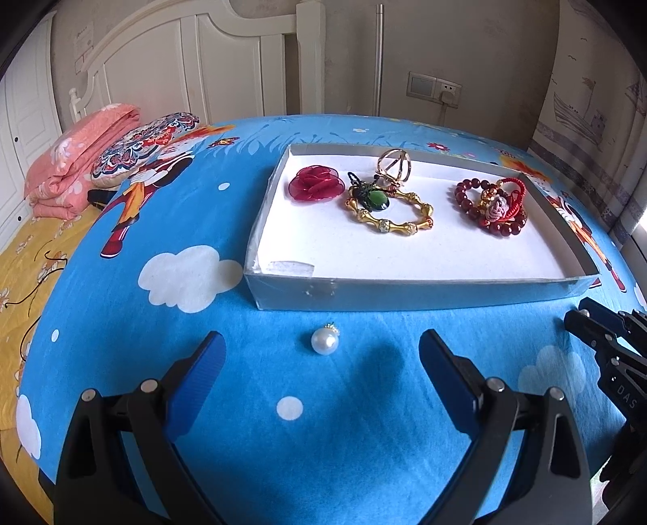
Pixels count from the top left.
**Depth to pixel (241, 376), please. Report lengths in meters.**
The camera is 0.114 meters from pixel (241, 376).

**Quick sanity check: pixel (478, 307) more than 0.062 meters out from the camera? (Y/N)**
Y

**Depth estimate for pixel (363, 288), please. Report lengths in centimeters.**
Somewhere near 12.0 centimeters.

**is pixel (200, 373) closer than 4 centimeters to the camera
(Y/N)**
N

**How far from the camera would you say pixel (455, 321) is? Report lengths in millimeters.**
Around 134 millimeters.

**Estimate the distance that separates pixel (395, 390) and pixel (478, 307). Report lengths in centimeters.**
About 8.1 centimeters.

